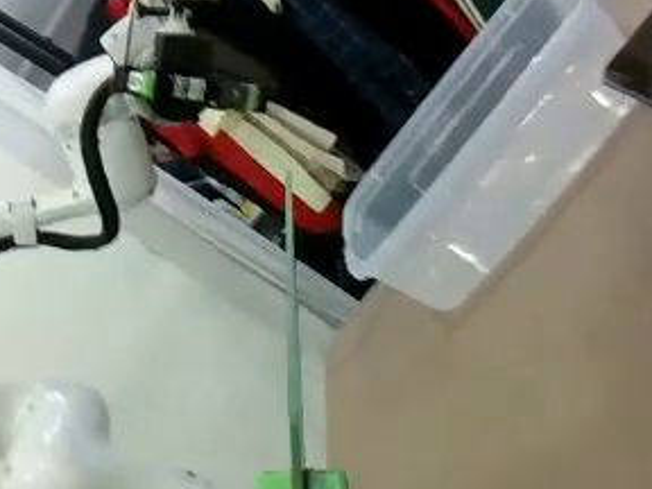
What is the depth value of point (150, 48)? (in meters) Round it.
Around 0.82 m
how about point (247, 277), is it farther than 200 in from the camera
Nope
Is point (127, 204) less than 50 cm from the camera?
Nope
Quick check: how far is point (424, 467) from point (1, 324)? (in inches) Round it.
Around 65 in
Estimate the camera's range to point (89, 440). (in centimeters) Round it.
Around 87 cm
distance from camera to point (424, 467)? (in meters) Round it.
Around 0.61 m
